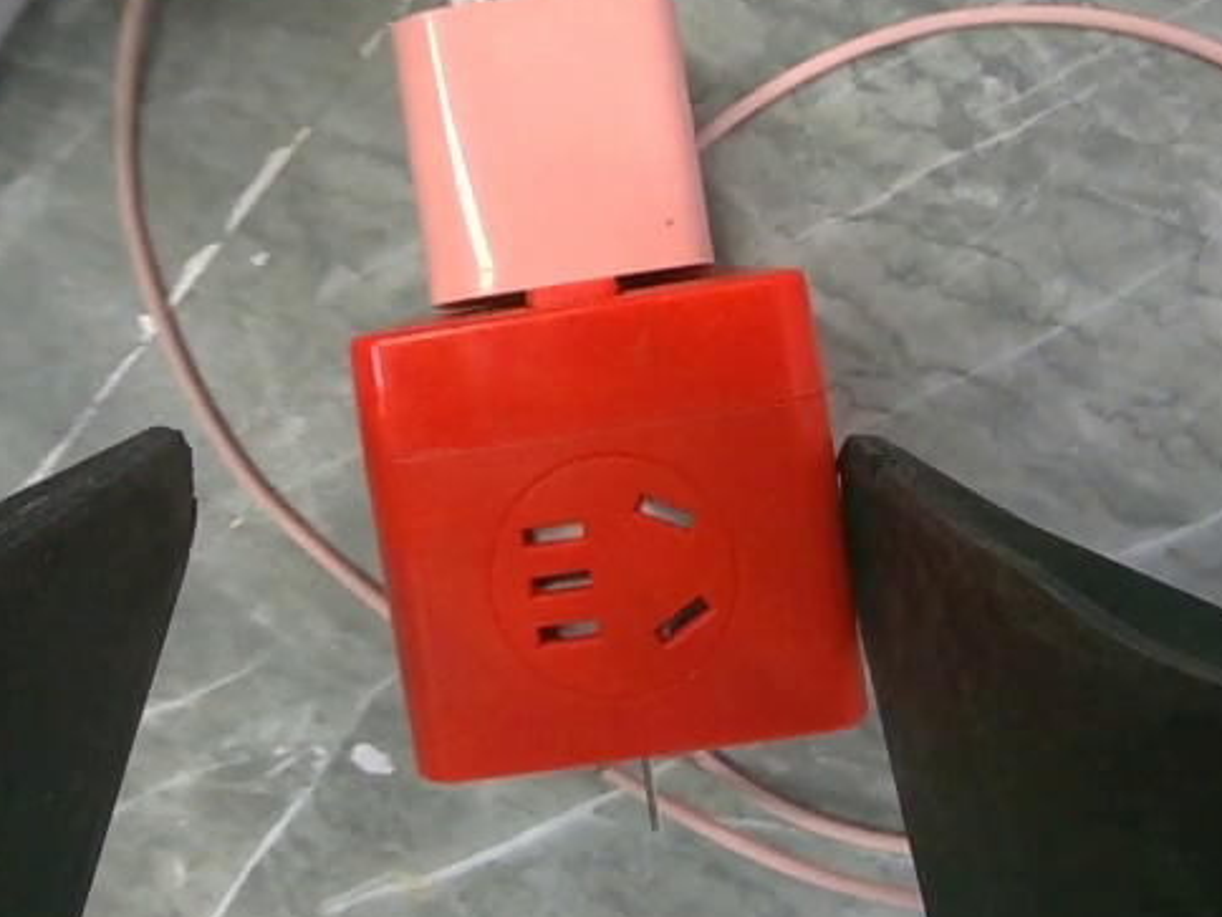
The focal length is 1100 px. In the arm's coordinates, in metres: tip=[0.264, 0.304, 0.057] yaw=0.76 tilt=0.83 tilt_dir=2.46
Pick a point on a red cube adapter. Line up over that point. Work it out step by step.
Red cube adapter: pixel (597, 415)
Going straight down, the gripper lands at: (510, 458)
Gap right in the picture ~ 0.013 m
Gap up in the picture ~ 0.007 m
Picture right, in the arm's axes = (cos(yaw), sin(yaw)) = (cos(0.76), sin(0.76)) = (0.725, 0.689)
Picture up, in the arm's axes = (-sin(yaw), cos(yaw)) = (-0.689, 0.725)
Move = gap right * picture right + gap up * picture up = 0.013 * (0.725, 0.689) + 0.007 * (-0.689, 0.725) = (0.005, 0.014) m
Goal = tip + move = (0.264, 0.304) + (0.005, 0.014) = (0.269, 0.318) m
Distance to move = sqrt(0.005**2 + 0.014**2) = 0.015 m
Lined up before moving (within 0.02 m)? 0.015 < 0.02, so yes
